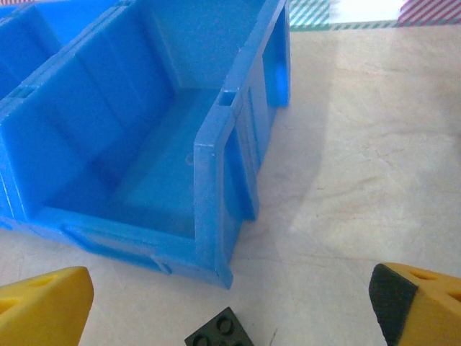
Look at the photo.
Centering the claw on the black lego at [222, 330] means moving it five millimetres to the left and eighty-two millimetres down.
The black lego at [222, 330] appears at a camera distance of one hundred sixty-four millimetres.
